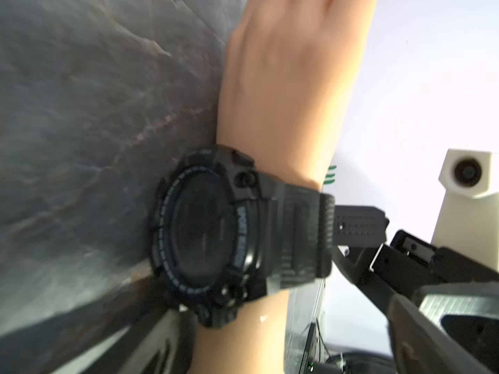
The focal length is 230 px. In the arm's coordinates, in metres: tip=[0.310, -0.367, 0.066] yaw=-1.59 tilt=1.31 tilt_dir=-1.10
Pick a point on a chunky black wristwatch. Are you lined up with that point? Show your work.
Chunky black wristwatch: pixel (244, 230)
Spot straight below the gripper: (276, 308)
Error right in the picture ≈ -0.029 m
Error up in the picture ≈ 0.035 m
Picture right, in the arm's axes = (cos(yaw), sin(yaw)) = (cos(-1.59), sin(-1.59)) = (-0.019, -1.000)
Picture up, in the arm's axes = (-sin(yaw), cos(yaw)) = (1.000, -0.019)
Move = error right * picture right + error up * picture up = -0.029 * (-0.019, -1.000) + 0.035 * (1.000, -0.019) = (0.036, 0.028) m
Target = tip + move = (0.310, -0.367) + (0.036, 0.028) = (0.346, -0.339) m
Distance to move = sqrt(0.036^2 + 0.028^2) = 0.046 m
Lined up (within 0.02 m)? 0.046 >= 0.02, so no
